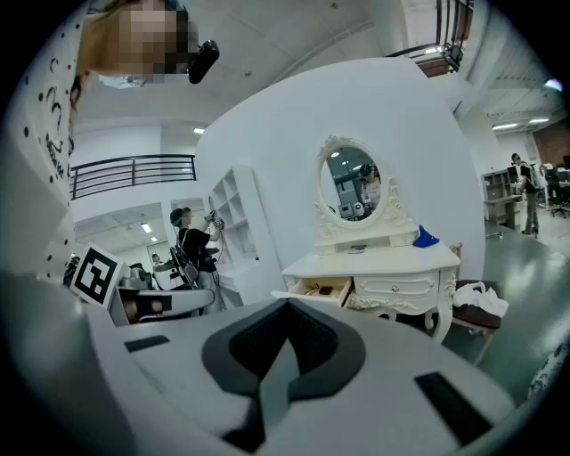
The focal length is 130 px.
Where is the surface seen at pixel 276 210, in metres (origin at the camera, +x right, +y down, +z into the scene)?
(-0.109, -0.219, 1.466)

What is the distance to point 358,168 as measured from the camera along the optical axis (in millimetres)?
853

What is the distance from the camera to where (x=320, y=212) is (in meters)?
1.087

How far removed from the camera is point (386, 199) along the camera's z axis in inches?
29.56

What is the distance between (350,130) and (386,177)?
1.437ft

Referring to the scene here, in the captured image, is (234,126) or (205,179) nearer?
(234,126)

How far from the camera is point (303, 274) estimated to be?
0.801 m

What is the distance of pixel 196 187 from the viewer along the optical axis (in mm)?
3032

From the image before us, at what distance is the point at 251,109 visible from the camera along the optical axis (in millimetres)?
1388

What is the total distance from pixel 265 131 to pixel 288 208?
37.01 inches

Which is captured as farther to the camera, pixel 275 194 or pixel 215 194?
pixel 215 194

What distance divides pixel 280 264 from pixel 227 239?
0.917m

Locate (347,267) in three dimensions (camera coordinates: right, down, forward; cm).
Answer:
(33.6, 20.4, 68.7)

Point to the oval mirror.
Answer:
[355, 188]

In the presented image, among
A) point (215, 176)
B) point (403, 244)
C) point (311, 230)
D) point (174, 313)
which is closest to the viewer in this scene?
point (174, 313)

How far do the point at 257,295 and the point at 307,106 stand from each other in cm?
190.6

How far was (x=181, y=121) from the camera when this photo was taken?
2983 millimetres

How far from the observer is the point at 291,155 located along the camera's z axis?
1.182 meters
